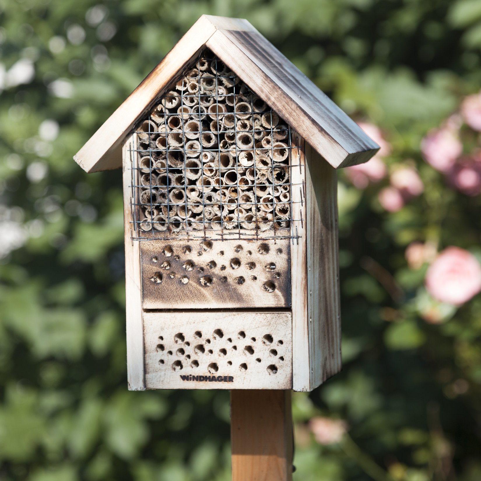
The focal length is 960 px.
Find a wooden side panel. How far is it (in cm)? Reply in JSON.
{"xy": [300, 269], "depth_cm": 72.3}
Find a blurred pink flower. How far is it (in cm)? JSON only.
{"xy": [441, 148], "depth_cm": 120.9}
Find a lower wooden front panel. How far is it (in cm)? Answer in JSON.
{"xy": [218, 350], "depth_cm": 74.2}
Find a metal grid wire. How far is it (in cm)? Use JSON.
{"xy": [212, 162], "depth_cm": 74.5}
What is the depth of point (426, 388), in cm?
137.7
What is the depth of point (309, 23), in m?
1.258
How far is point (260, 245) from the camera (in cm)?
73.5
